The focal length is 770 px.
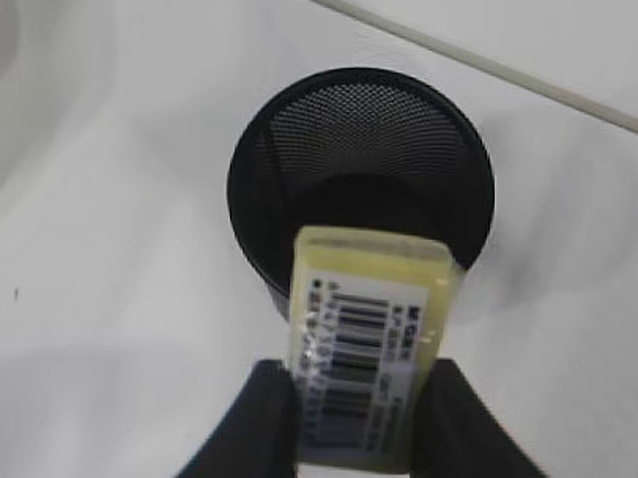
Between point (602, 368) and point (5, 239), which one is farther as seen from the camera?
point (5, 239)

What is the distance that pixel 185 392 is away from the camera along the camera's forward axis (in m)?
0.33

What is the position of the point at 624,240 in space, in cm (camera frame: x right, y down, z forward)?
(13.4, 0.1, 33.4)

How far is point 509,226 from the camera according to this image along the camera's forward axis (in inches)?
13.32

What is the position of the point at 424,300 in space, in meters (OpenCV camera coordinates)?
(0.014, 0.008, 0.105)

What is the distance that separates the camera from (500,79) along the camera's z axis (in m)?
0.36

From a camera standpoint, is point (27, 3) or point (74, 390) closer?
point (74, 390)

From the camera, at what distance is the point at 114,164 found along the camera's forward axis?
1.172 feet

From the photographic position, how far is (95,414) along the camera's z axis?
0.33m

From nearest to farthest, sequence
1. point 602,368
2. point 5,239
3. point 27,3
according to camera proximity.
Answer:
1. point 602,368
2. point 5,239
3. point 27,3

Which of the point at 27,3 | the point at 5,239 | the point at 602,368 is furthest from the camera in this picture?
the point at 27,3

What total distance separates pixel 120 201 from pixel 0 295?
0.06 metres

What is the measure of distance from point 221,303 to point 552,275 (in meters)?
0.14

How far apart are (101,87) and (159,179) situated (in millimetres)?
55

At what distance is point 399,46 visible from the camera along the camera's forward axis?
0.37 meters

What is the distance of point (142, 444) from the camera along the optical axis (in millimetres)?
322

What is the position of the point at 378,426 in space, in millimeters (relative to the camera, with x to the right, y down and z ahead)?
(8, 26, 110)

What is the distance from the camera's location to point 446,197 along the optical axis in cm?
29.0

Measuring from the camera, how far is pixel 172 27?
375 millimetres

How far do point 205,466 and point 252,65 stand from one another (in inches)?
11.79

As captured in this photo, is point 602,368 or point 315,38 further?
point 315,38
